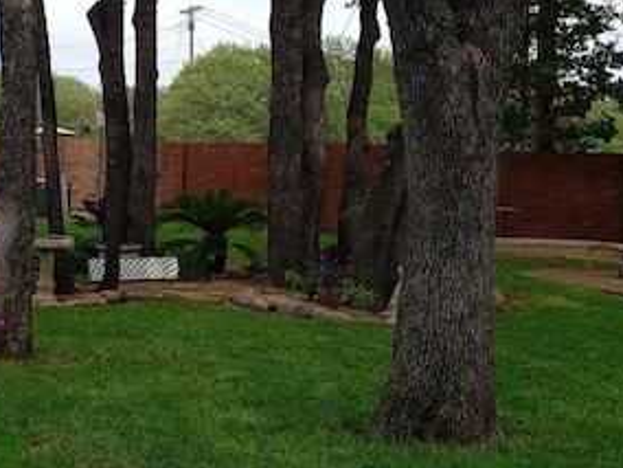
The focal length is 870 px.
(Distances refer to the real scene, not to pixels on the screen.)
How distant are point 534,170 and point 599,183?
3.77ft

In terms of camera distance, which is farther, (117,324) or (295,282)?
(295,282)

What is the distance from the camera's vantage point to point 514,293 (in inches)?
410

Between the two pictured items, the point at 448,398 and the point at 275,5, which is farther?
the point at 275,5

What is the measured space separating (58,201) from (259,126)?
1740 inches

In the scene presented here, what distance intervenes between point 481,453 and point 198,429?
127cm

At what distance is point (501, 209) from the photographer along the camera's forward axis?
16.9m

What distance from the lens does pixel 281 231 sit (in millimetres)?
9320

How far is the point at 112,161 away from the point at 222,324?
9.16ft

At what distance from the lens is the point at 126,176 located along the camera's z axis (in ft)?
32.7

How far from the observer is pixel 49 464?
3563 millimetres

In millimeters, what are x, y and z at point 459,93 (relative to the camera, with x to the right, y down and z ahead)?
(666, -651, 4113)

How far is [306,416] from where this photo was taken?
4586 millimetres

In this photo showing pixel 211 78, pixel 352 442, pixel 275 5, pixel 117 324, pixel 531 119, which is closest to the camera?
pixel 352 442

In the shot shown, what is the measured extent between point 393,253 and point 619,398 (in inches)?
128

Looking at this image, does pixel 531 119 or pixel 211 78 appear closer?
pixel 531 119

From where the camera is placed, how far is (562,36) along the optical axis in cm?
1627

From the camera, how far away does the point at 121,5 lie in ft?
32.5

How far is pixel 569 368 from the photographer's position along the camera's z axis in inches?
251

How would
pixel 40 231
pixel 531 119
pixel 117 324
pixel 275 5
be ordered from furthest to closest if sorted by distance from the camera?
1. pixel 531 119
2. pixel 40 231
3. pixel 275 5
4. pixel 117 324

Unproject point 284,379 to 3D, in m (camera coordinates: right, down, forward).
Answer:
(-0.18, 0.86, 5.39)

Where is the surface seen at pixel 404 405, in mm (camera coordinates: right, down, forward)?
(412, 784, 4259)

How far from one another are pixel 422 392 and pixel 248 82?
168 ft
